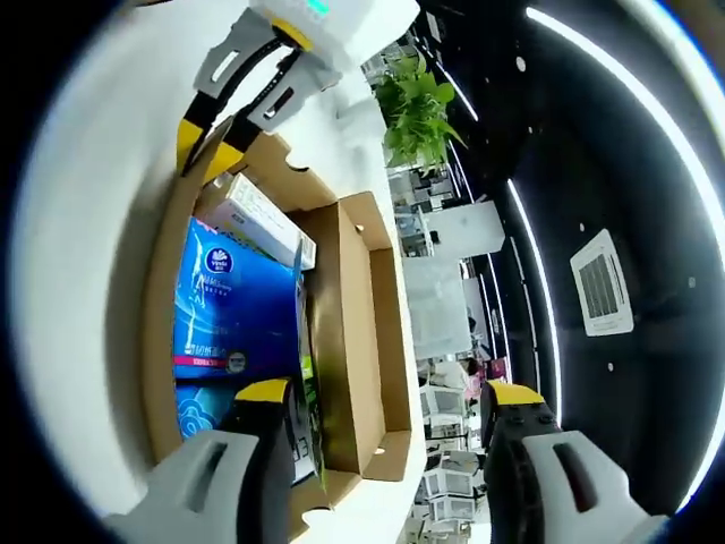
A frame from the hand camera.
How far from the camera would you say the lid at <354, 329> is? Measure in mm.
Approx. 244 mm
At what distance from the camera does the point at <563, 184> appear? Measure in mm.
Approx. 2217 mm
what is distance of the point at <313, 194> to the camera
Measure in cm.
Approx. 23.9 cm
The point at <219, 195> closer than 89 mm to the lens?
No
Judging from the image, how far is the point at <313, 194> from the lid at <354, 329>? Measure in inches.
Approx. 5.9 in
